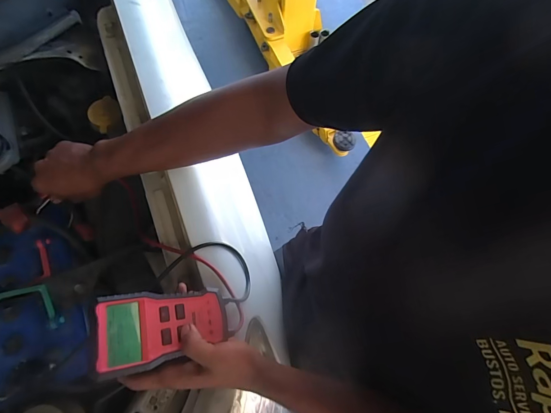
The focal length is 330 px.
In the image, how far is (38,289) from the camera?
49.3 centimetres

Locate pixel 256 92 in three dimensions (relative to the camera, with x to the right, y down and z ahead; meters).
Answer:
(-0.022, -0.132, 0.378)

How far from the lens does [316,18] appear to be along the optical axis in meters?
1.781

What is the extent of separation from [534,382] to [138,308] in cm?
35.0

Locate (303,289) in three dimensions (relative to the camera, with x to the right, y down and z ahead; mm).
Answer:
(47, 140, 550)

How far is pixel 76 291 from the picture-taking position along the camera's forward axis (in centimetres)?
51.3

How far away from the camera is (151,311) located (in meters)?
0.366

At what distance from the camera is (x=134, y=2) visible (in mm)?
546

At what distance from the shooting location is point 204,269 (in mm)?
439

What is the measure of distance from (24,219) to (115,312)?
295 millimetres

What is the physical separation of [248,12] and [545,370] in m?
2.063

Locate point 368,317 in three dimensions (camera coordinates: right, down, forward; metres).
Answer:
(0.131, 0.156, 0.461)

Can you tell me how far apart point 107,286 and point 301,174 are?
42.31 inches

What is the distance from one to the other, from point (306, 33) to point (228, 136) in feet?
5.454

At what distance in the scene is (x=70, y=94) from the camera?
2.057 ft

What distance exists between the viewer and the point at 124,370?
1.089ft

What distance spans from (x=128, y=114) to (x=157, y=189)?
13.6 centimetres

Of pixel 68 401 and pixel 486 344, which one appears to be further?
pixel 68 401

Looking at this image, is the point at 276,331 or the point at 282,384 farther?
the point at 276,331

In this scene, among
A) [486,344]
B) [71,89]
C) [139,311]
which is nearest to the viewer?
[486,344]

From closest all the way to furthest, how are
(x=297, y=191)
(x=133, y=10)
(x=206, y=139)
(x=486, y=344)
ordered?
(x=486, y=344)
(x=206, y=139)
(x=133, y=10)
(x=297, y=191)

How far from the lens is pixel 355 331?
1.528 ft

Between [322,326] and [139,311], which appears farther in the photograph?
[322,326]
